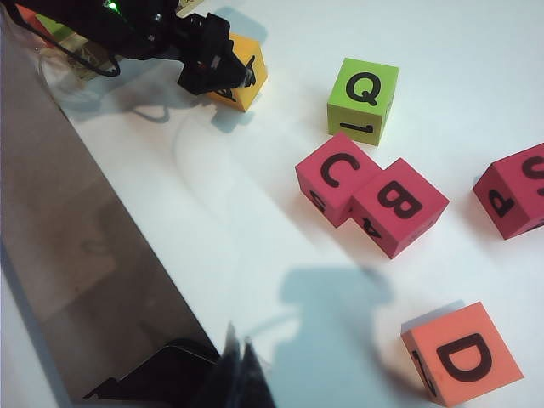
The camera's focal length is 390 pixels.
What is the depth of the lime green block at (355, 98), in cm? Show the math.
Actual span ≈ 5.1 cm
Endpoints: (332, 92), (389, 107)
Span in the image = √((389 − 332)² + (107 − 92)²) = 59 px
Depth = focal length × actual span ÷ span in the image = 390 × 5.1 ÷ 59 = 33.7 cm
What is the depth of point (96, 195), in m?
1.295
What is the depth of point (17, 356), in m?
0.330
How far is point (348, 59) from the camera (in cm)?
35.3
